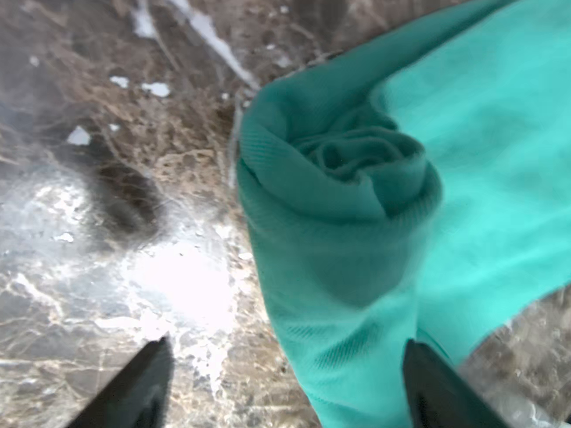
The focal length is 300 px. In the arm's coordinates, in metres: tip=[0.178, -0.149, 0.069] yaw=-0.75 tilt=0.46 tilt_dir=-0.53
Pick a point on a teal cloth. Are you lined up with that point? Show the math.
Teal cloth: at (468, 165)
Going straight down, the gripper lands at: (242, 259)
Gap right in the picture ≈ 0.119 m
Gap up in the picture ≈ 0.036 m
Picture right, in the arm's axes = (cos(yaw), sin(yaw)) = (cos(-0.75), sin(-0.75)) = (0.732, -0.682)
Picture up, in the arm's axes = (-sin(yaw), cos(yaw)) = (0.682, 0.732)
Move = gap right × picture right + gap up × picture up = 0.119 × (0.732, -0.682) + 0.036 × (0.682, 0.732) = (0.112, -0.055) m
Target = tip + move = (0.178, -0.149) + (0.112, -0.055) = (0.290, -0.204) m
Length of the move = √(0.112² + (-0.055)²) = 0.125 m
Lined up (within 0.02 m)? 0.125 ≥ 0.02, so no
